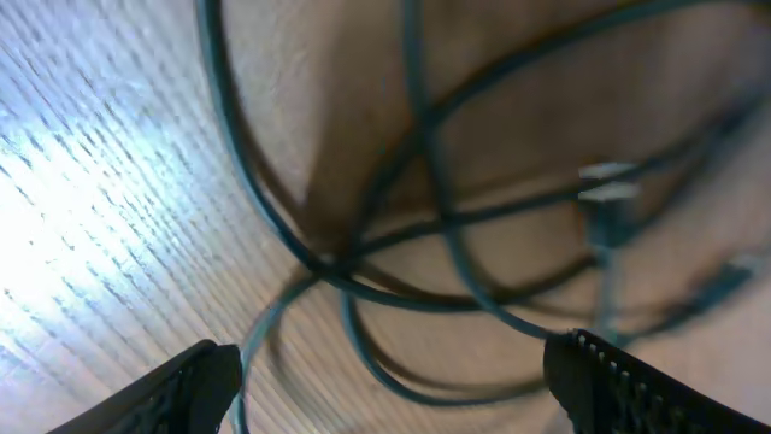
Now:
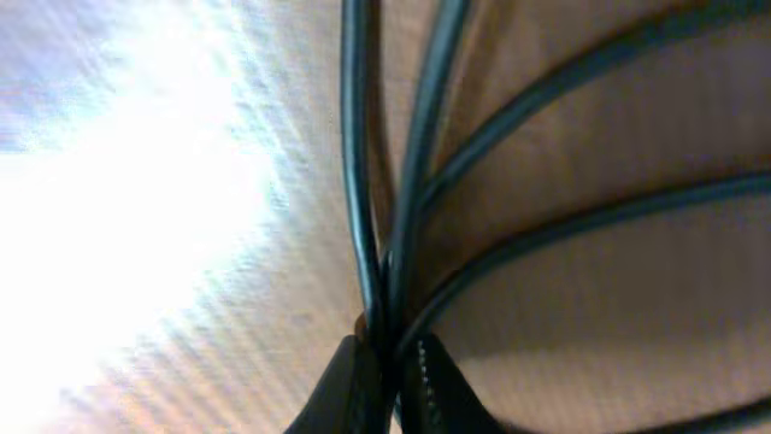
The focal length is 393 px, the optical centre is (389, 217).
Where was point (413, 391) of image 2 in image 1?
on the gripper
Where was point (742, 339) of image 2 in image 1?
[518, 243]
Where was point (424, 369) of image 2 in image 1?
on the gripper
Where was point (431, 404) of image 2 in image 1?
on the gripper
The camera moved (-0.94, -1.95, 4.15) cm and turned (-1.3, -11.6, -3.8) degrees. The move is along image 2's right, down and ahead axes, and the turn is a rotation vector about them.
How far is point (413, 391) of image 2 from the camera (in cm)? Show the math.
Same point in image 1: it moves with the camera, so can't triangulate
Estimated depth ~ 7.4 cm
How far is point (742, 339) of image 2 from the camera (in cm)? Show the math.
Same point in image 1: (518, 243)
Lens distortion: small
Without the rotation = (518, 243) rotated by (1.3, 11.6, 3.8) degrees = (611, 248)
Shift in x = 611 - 742 = -131 px
Pixels from centre = 611 - 389 = 222 px
Depth = (focal length * move right - pixels from centre * move ahead) / shift = (393 * (-0.94) - 222 * 4.15) / (-131) = (-369.42 - 921.3) / (-131) = -1290.72 / (-131) = 9.9 cm
